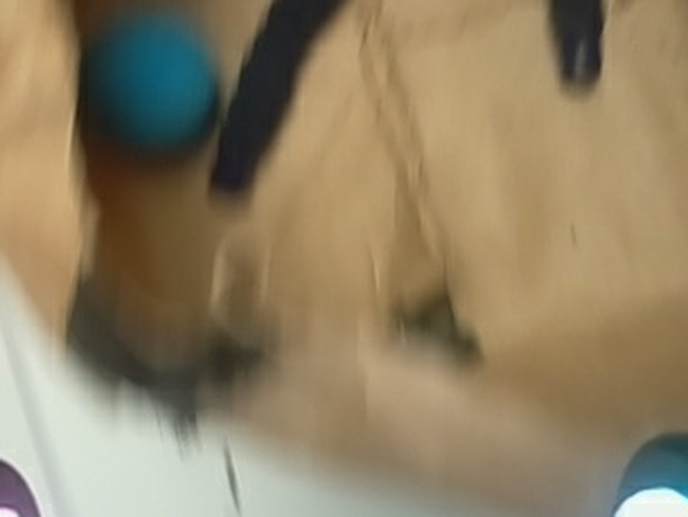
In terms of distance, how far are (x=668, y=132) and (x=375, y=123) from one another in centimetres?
9.2

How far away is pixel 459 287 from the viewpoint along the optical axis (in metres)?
0.240

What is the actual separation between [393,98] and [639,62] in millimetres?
78

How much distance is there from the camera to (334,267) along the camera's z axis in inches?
9.60

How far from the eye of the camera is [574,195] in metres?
0.238

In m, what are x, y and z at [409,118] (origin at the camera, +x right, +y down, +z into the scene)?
(0.021, -0.046, 0.244)

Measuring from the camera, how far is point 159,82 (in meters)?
0.220

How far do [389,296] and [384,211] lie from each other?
0.091 feet

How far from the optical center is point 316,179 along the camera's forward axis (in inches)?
9.66

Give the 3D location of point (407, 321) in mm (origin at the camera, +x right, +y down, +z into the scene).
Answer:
(20, 20, 241)

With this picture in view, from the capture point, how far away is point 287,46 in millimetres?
246

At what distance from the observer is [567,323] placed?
236mm

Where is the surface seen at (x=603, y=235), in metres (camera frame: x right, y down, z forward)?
(0.081, -0.007, 0.236)

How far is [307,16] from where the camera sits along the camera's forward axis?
9.68 inches

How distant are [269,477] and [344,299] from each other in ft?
0.221

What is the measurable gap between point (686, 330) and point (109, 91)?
18.6 cm

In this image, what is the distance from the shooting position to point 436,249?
0.241 m
